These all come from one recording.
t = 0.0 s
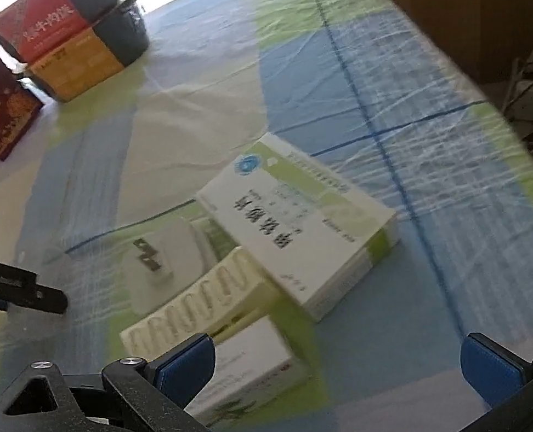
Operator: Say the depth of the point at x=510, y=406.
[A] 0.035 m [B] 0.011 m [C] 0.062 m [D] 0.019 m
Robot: [C] 0.062 m
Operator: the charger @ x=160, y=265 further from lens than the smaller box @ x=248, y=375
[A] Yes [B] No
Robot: [A] Yes
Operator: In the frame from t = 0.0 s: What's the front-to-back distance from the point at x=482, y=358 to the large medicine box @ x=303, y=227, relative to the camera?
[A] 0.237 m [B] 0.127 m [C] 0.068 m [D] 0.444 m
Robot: [B] 0.127 m
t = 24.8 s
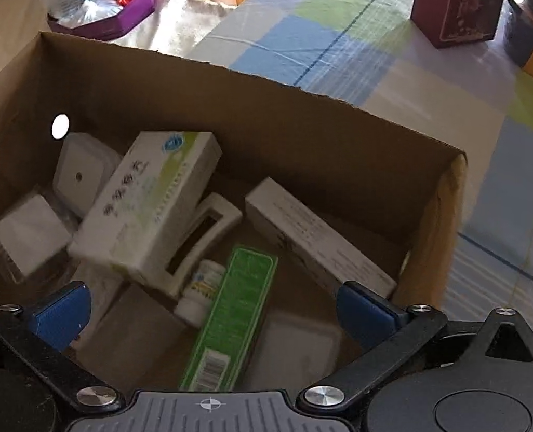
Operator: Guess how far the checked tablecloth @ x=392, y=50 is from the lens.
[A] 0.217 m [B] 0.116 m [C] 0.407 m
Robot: [C] 0.407 m
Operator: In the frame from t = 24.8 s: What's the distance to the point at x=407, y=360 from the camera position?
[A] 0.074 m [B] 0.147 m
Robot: [A] 0.074 m
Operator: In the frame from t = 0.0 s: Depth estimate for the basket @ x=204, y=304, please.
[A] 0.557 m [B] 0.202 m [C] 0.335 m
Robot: [B] 0.202 m
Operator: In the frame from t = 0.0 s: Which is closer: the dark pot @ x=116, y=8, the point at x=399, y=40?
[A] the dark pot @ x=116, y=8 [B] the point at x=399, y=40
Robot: [B] the point at x=399, y=40
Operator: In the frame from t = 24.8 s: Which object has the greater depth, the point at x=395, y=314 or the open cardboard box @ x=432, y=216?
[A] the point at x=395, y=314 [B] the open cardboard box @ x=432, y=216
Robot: [B] the open cardboard box @ x=432, y=216
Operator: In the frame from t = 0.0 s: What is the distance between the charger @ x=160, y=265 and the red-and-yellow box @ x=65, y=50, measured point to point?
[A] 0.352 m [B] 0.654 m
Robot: [A] 0.352 m
